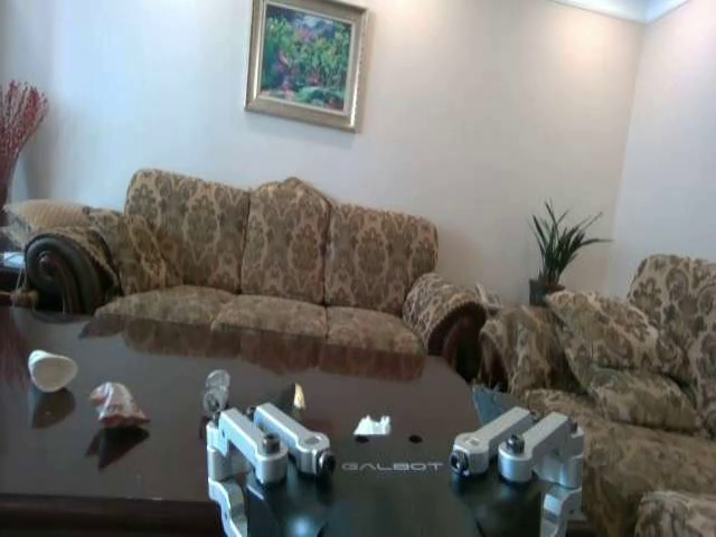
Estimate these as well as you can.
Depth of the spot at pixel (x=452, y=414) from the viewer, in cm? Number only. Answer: 104.7
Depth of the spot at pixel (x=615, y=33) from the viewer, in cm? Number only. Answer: 284.7
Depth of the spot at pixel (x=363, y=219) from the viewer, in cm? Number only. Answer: 245.6
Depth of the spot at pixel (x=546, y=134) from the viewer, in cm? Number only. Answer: 283.4
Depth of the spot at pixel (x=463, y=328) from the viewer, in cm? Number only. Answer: 191.0
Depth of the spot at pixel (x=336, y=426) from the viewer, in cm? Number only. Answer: 88.3
